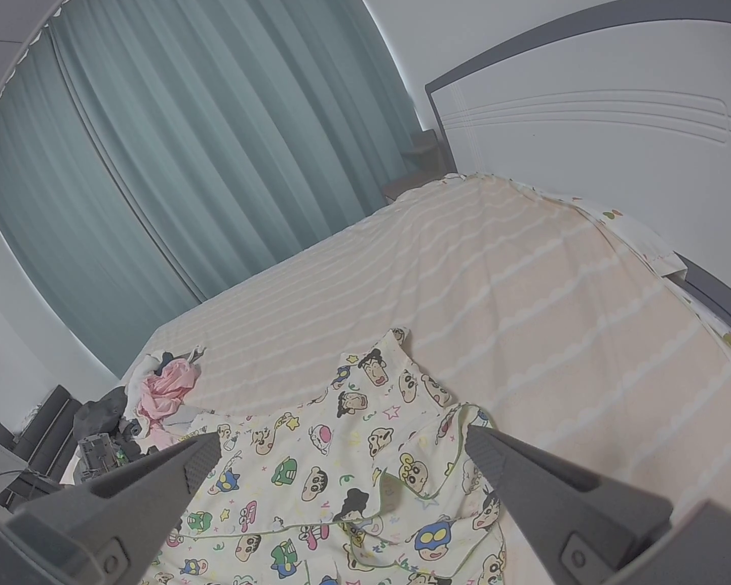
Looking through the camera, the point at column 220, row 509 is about 30 cm away.
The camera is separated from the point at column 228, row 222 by 140 cm.
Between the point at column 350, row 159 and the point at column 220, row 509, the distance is 159 cm.
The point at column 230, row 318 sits 98 cm from the camera.
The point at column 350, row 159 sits 142 cm from the camera.
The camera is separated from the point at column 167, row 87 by 96 cm.
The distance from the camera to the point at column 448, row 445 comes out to 28 cm.
